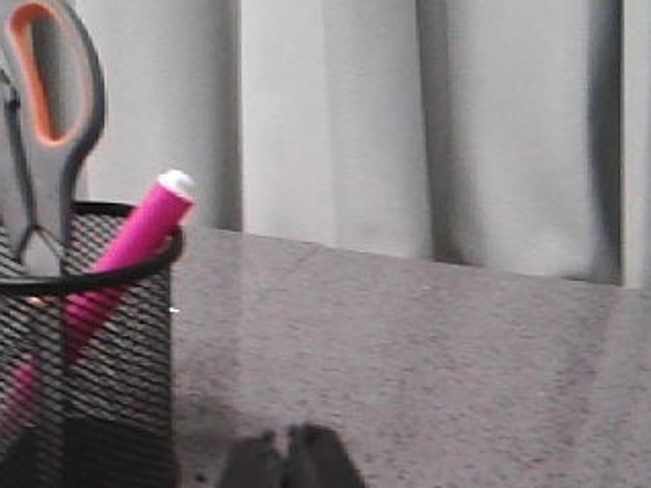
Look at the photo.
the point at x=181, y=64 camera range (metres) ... 0.652
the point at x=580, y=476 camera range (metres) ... 0.391
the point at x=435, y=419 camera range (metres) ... 0.429
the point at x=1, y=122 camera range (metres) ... 0.373
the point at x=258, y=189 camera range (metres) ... 0.651
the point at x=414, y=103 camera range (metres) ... 0.608
